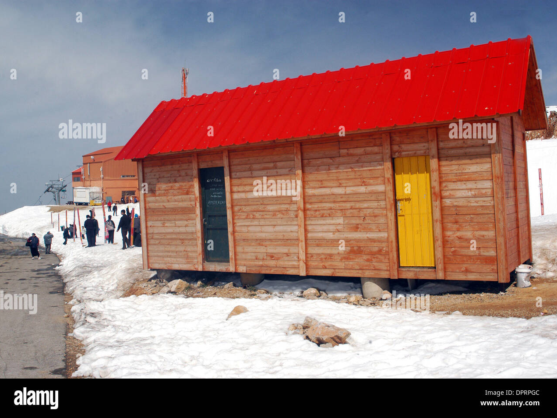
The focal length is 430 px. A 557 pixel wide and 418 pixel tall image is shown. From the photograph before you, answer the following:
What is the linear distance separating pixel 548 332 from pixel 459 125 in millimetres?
3823

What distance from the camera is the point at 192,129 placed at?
36.1 feet

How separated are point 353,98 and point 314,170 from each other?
1.78 m

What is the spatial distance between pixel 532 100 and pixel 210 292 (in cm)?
867

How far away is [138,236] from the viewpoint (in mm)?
18943

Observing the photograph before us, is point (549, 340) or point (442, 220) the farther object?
point (442, 220)

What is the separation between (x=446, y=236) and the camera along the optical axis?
8002 millimetres

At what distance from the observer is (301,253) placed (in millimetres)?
9346

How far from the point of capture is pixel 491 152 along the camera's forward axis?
7.66 metres

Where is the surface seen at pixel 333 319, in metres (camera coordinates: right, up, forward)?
(0.95, -1.91, 7.40)

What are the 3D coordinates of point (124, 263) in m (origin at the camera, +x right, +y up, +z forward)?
(-4.89, -1.73, 13.51)

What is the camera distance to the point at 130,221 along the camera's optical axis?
19004 mm

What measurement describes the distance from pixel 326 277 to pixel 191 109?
5928 mm

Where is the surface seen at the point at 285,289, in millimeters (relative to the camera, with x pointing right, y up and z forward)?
(159, -1889, 10009)

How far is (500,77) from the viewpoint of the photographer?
313 inches

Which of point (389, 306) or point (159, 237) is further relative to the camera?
point (159, 237)

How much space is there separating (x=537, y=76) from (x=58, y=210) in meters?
48.3

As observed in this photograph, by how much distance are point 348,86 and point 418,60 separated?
1.56m

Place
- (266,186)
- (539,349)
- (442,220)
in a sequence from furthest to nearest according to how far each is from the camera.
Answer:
(266,186), (442,220), (539,349)

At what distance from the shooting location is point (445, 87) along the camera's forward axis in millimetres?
8365

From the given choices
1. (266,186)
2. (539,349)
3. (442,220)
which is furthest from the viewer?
(266,186)

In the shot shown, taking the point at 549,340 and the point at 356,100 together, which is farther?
the point at 356,100

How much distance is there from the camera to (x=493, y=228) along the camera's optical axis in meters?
7.66
